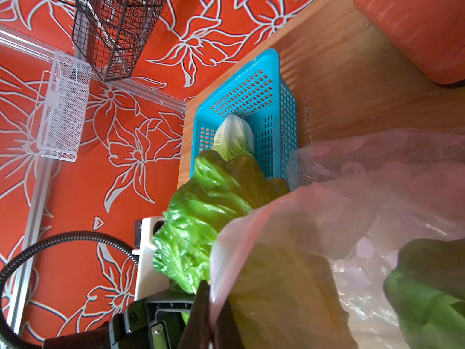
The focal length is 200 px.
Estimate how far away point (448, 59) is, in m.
0.197
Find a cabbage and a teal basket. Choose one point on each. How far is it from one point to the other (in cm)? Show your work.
Cabbage: at (234, 133), depth ≈ 43.8 cm
Teal basket: at (256, 96), depth ≈ 42.6 cm
Gap across the image ≈ 8.5 cm
Depth gap = 43.8 - 42.6 = 1.2 cm
Total distance = √(gap across the image² + depth gap²) = √(8.5² + 1.2²) = 8.6 cm
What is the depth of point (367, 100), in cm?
29.7
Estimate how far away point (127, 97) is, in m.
0.782
